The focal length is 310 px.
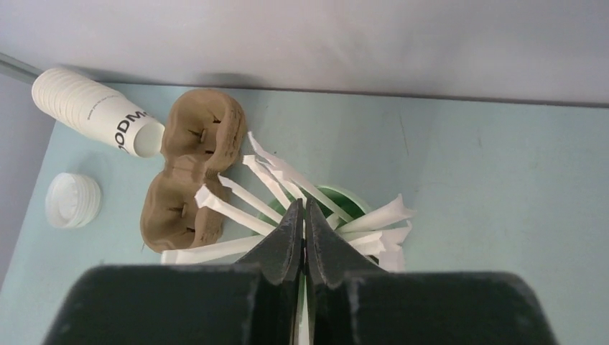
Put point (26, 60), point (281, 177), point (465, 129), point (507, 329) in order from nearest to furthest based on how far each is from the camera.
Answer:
1. point (507, 329)
2. point (281, 177)
3. point (465, 129)
4. point (26, 60)

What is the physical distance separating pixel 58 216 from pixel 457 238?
61.0 centimetres

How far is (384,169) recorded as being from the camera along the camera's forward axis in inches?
14.64

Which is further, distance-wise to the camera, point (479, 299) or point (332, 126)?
point (332, 126)

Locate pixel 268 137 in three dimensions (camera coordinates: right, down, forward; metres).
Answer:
(-0.055, -0.049, 0.437)

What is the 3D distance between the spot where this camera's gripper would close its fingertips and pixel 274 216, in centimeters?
8.6

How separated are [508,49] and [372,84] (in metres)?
0.148

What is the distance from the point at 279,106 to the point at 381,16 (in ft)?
0.715

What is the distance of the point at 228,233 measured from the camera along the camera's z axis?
0.429m

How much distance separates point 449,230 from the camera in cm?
33.4

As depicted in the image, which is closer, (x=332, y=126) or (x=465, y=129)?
(x=465, y=129)

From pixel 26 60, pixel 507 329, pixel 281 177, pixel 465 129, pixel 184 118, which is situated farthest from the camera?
pixel 26 60

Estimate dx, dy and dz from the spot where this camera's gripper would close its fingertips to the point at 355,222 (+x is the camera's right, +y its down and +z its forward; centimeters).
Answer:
(3.6, 1.8, 6.7)

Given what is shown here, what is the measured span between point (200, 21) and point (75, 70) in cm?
40.2

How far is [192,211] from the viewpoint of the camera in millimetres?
420

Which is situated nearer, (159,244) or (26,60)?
(159,244)

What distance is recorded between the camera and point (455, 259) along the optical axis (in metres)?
0.326

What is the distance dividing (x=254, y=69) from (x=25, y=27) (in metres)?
0.319

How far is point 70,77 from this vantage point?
0.507 m

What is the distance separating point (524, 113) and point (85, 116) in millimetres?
585

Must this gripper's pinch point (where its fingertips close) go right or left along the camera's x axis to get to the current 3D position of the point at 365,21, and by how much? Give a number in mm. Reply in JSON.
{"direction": "right", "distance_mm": 51}

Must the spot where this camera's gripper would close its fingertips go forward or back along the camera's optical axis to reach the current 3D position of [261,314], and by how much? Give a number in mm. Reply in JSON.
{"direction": "back", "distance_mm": 113}

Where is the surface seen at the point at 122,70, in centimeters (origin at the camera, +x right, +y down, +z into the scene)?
(-30.4, -16.9, 50.5)

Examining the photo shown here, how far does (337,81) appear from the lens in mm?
385

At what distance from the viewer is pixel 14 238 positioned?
63.3 centimetres

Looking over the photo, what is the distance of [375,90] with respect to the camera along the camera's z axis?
0.388 m

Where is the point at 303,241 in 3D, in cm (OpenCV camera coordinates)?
(-0.1, 2.1, 9.7)
